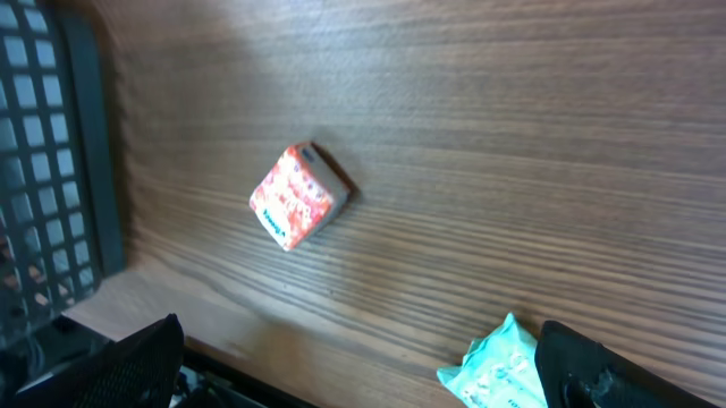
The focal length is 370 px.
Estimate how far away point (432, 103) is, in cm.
23.7
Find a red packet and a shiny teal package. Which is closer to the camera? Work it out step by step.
Red packet: pixel (298, 197), depth ≈ 27.9 cm
Shiny teal package: pixel (495, 380), depth ≈ 23.9 cm
Comparison: 23.9 < 27.9
Answer: shiny teal package
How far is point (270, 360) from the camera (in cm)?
39.1
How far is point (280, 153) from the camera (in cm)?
30.7
